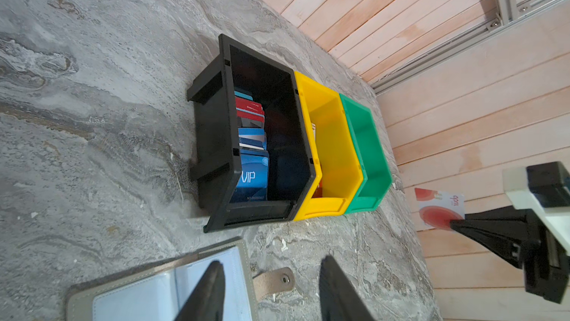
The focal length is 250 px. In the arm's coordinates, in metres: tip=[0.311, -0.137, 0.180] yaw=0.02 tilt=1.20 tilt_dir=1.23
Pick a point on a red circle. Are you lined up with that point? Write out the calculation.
Red circle: pixel (436, 216)
Where the gripper would land if lowered straight down: (121, 295)
Offset right in the image ≈ 0.353 m
Offset up in the image ≈ 0.091 m
Image right, in the arm's axes = (cos(yaw), sin(yaw)) = (cos(0.02), sin(0.02)) = (1.000, 0.020)
Image up, in the arm's axes = (-sin(yaw), cos(yaw)) = (-0.020, 1.000)
Move = offset right × image right + offset up × image up = 0.353 × (1.000, 0.020) + 0.091 × (-0.020, 1.000) = (0.351, 0.098) m
Target = tip + move = (0.311, -0.137) + (0.351, 0.098) = (0.662, -0.039) m
Distance to move = √(0.351² + 0.098²) = 0.364 m
Lined up (within 0.02 m)? 0.364 ≥ 0.02, so no
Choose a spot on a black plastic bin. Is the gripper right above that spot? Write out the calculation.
Black plastic bin: pixel (239, 69)
Where the gripper would land if lowered straight down: (121, 295)
Offset right in the image ≈ 0.053 m
Offset up in the image ≈ 0.220 m
Image right, in the arm's axes = (cos(yaw), sin(yaw)) = (cos(0.02), sin(0.02)) = (1.000, 0.020)
Image up, in the arm's axes = (-sin(yaw), cos(yaw)) = (-0.020, 1.000)
Move = offset right × image right + offset up × image up = 0.053 × (1.000, 0.020) + 0.220 × (-0.020, 1.000) = (0.049, 0.221) m
Target = tip + move = (0.311, -0.137) + (0.049, 0.221) = (0.360, 0.084) m
Distance to move = √(0.049² + 0.221²) = 0.226 m
Lined up (within 0.02 m)? 0.226 ≥ 0.02, so no
